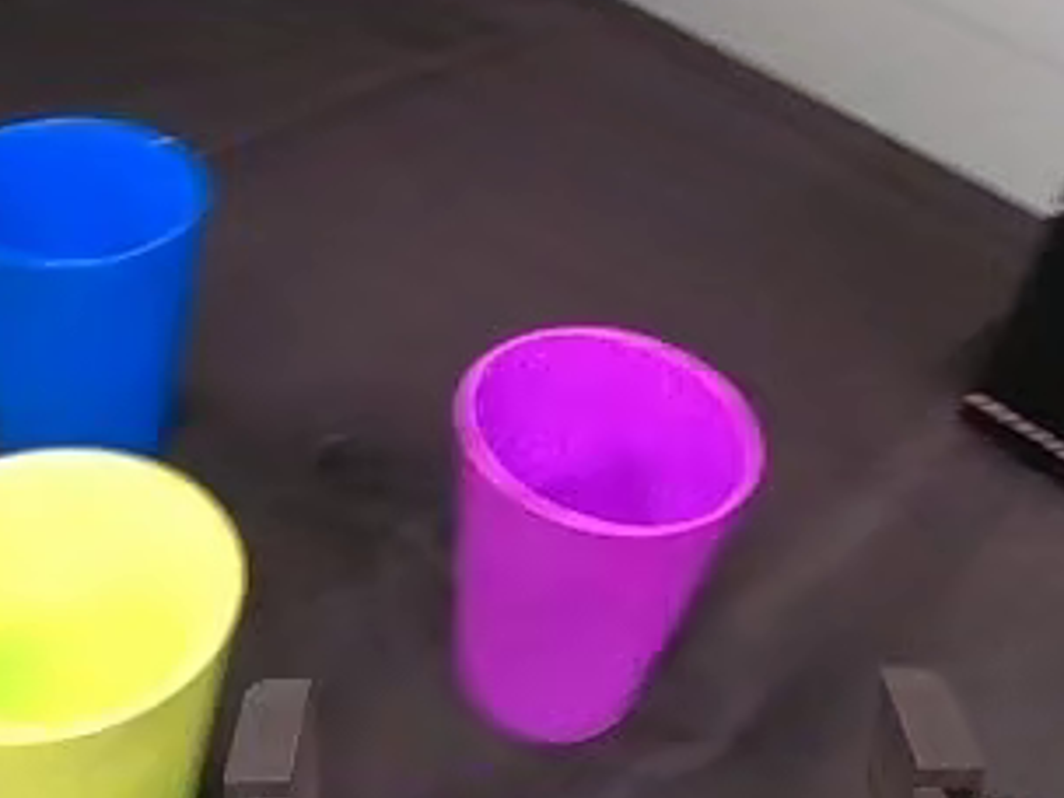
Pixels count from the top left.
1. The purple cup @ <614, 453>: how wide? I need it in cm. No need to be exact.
6 centimetres
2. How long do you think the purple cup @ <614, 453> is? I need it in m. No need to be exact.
0.09 metres
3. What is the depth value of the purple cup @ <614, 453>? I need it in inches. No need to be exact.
13 inches
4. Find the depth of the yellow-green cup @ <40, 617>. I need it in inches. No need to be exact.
11 inches
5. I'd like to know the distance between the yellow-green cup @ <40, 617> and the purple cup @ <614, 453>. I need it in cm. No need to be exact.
13 centimetres
